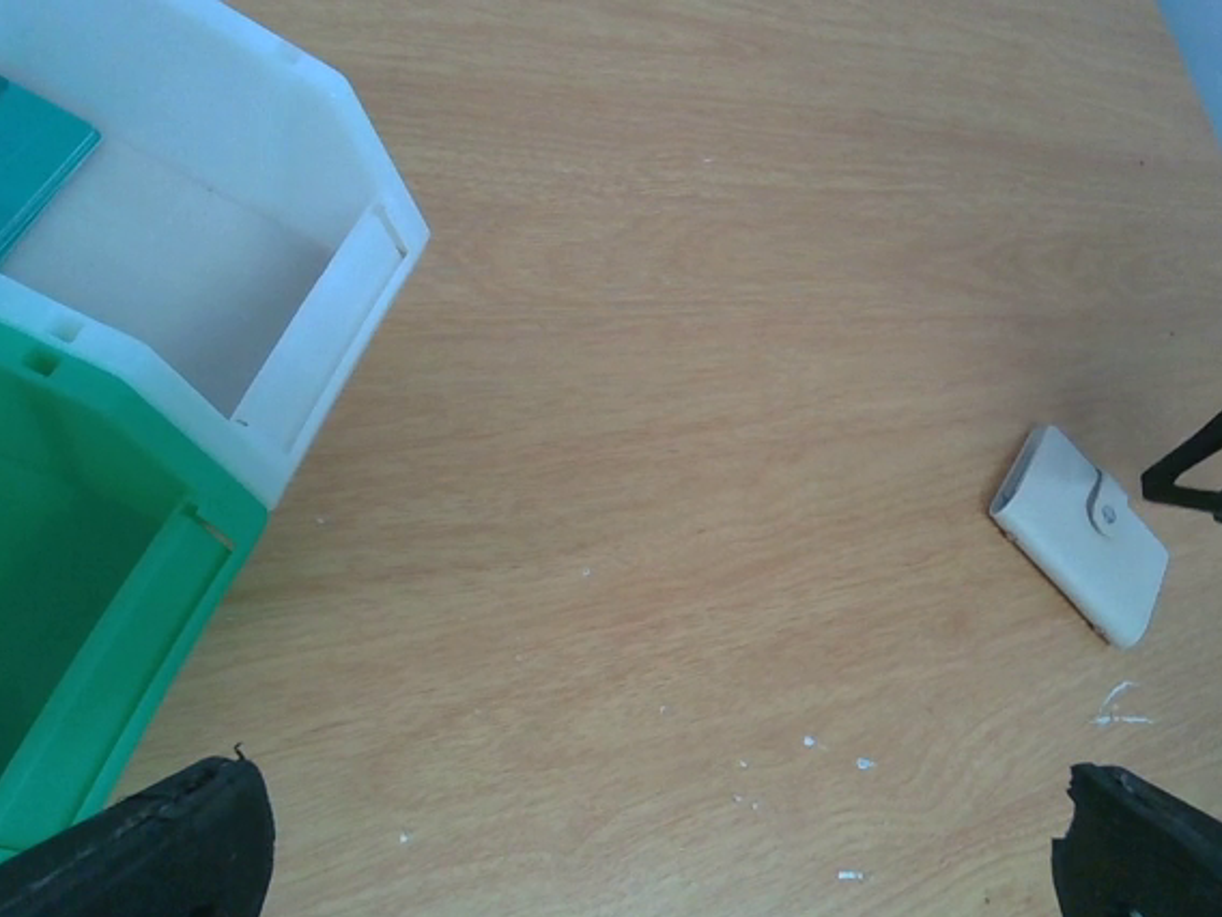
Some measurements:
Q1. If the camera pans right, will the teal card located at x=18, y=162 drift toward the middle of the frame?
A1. No.

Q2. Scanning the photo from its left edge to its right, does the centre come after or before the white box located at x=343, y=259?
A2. After.

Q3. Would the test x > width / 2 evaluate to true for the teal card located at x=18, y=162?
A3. No.

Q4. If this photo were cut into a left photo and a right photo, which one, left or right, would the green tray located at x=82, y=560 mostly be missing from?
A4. Right.

